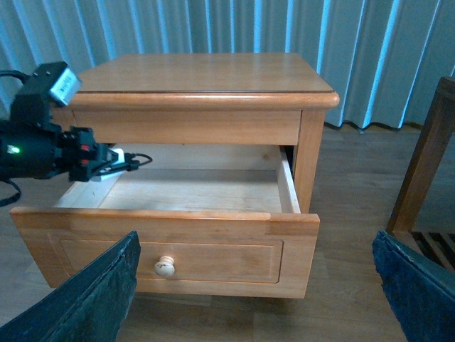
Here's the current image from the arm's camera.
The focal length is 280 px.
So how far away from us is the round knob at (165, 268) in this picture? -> 0.343 meters
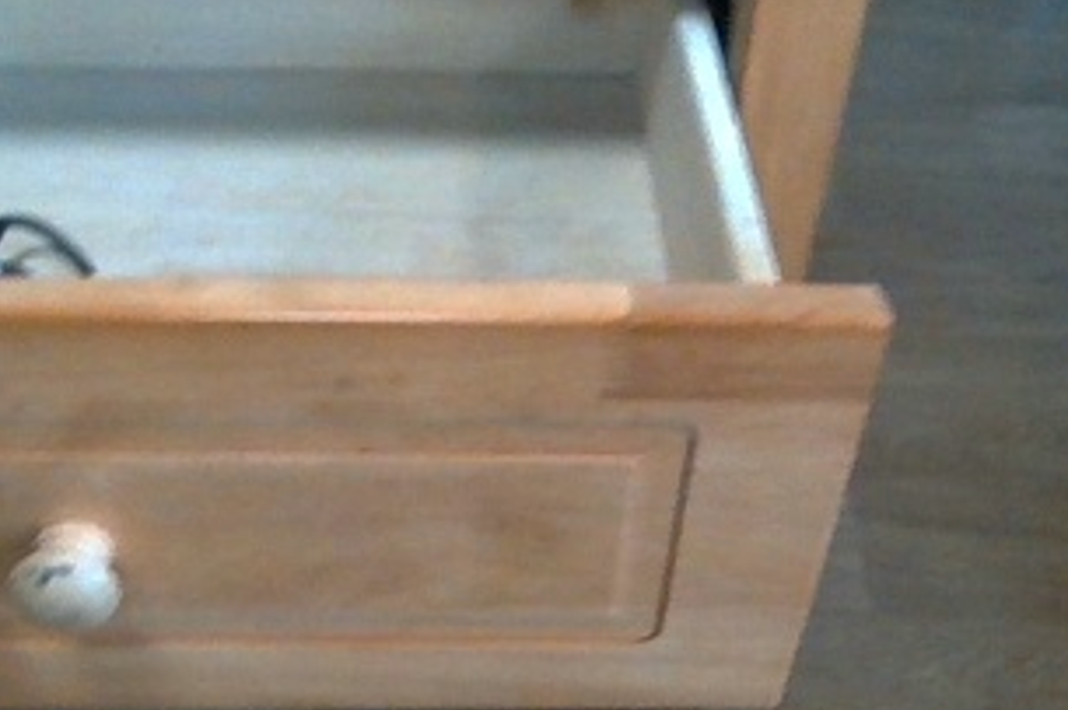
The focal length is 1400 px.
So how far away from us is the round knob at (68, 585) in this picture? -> 0.316 meters
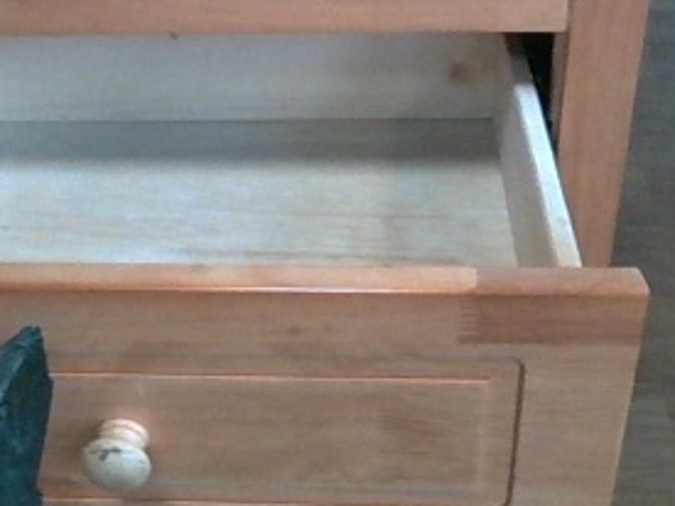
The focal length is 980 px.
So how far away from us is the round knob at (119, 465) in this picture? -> 0.347 meters
